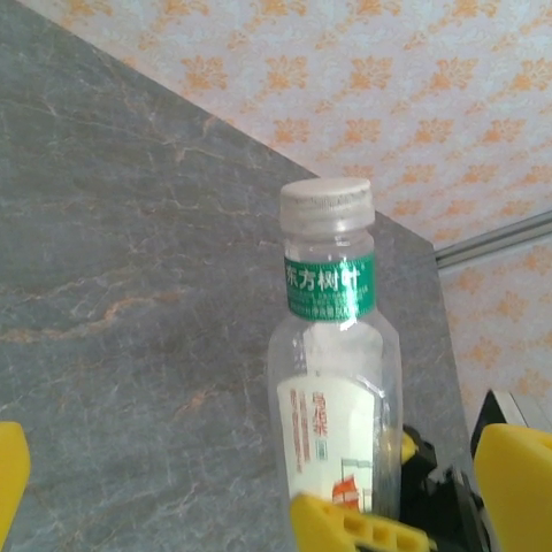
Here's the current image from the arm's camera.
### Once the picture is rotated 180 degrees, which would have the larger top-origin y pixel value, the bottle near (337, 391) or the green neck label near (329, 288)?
the green neck label

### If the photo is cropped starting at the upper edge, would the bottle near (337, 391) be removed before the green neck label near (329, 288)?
no

